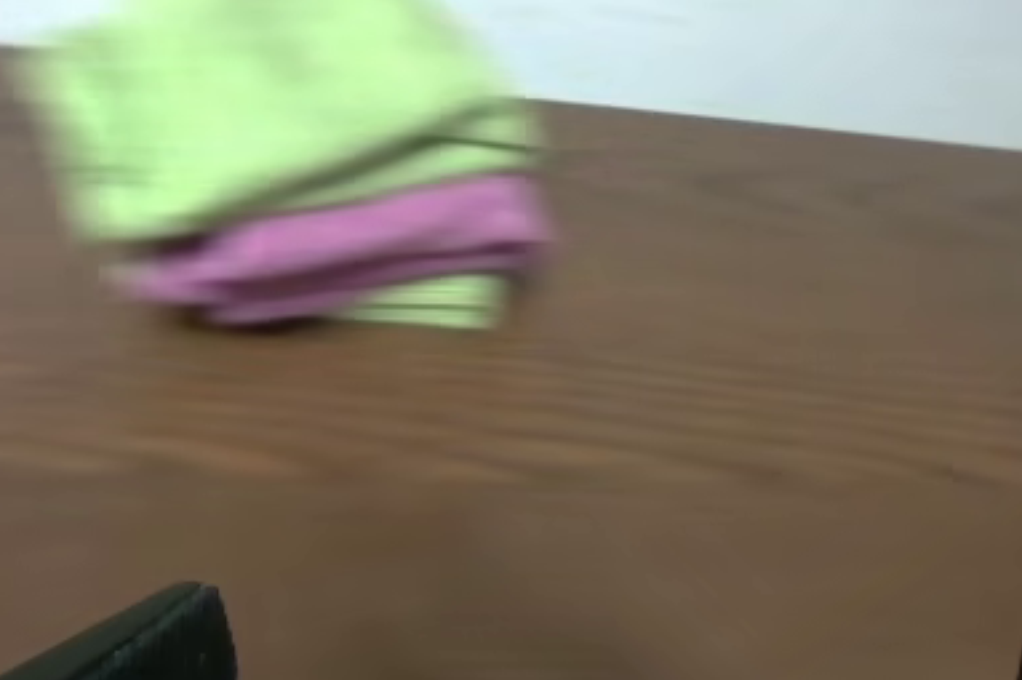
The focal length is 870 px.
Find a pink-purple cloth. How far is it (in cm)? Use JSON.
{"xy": [294, 265], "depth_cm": 31.4}
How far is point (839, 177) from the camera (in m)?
0.58
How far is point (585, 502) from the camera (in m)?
0.32
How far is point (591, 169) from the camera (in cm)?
53.5
